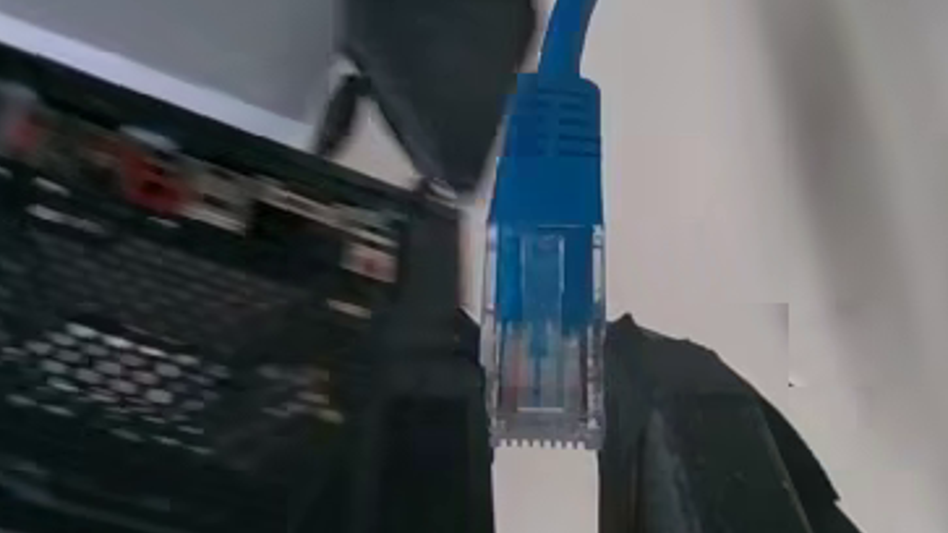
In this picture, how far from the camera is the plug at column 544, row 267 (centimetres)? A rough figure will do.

Roughly 9 centimetres.

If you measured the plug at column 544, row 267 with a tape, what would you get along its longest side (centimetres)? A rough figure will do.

3 centimetres or so.

